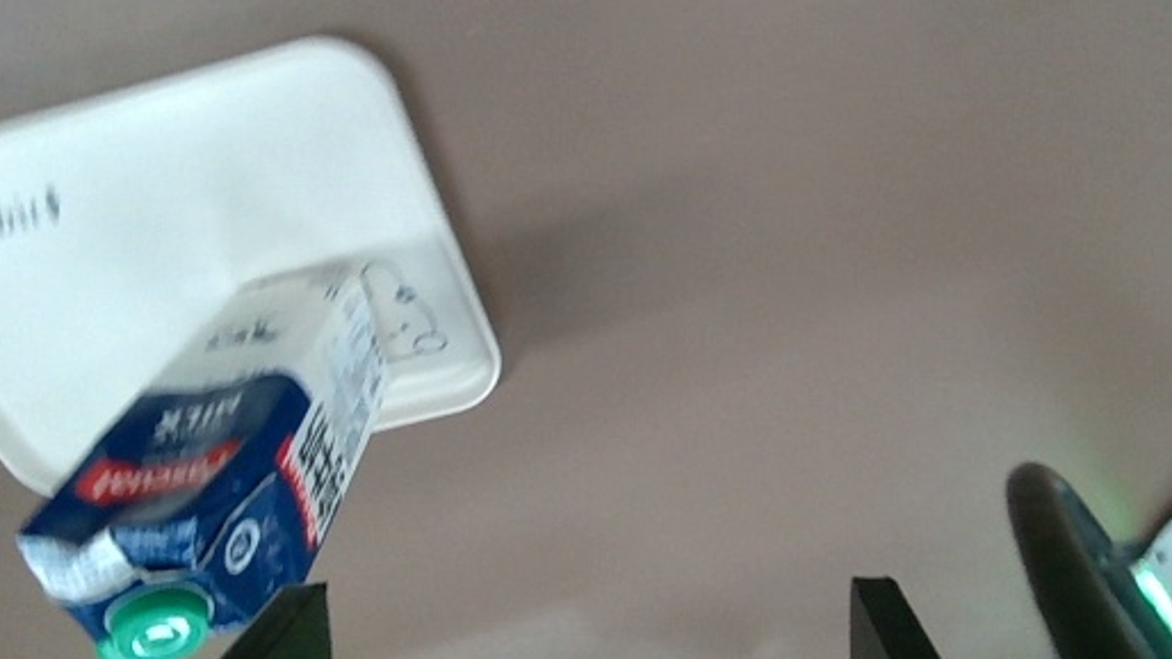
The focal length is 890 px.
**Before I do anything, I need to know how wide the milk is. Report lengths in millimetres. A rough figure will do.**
101

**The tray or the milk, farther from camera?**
tray

